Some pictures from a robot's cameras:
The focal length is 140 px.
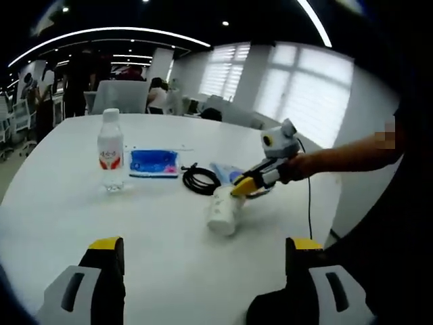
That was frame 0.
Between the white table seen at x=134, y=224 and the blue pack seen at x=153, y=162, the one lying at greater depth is the blue pack.
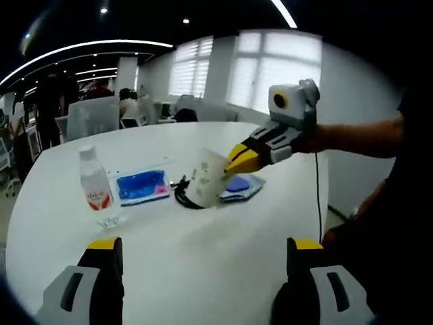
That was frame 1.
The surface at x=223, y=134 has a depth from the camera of 89.0 cm.
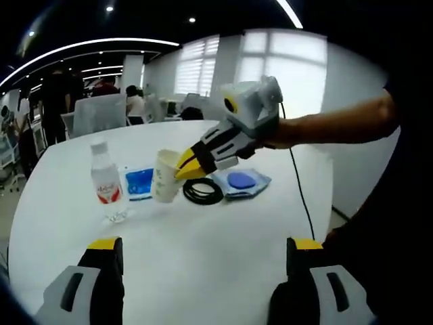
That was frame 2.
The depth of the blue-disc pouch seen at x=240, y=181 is 43.8 cm.
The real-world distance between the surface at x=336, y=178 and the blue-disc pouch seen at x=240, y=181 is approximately 193.7 cm.
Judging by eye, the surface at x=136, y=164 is 46.2 cm from the camera.
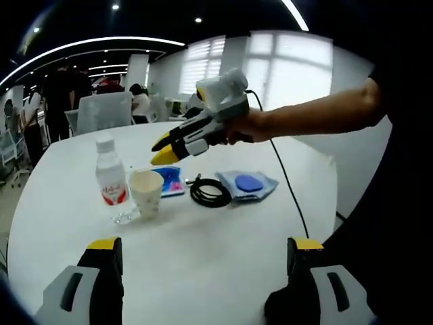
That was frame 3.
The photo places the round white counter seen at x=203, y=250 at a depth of 24.0 cm.
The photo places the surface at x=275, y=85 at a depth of 201.5 cm.
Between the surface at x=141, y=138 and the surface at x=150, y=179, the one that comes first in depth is the surface at x=150, y=179.
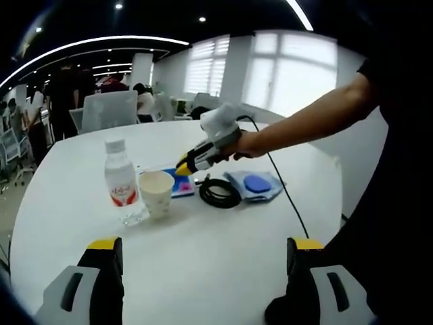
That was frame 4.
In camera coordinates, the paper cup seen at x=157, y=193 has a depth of 24.1 cm.
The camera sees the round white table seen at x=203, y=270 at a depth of 20.2 cm.
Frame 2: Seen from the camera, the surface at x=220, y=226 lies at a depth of 29.7 cm.
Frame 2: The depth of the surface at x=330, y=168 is 72.8 cm.
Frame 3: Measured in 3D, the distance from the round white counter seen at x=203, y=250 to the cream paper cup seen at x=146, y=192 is 15.2 cm.
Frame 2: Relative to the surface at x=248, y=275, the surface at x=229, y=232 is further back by 8.2 cm.
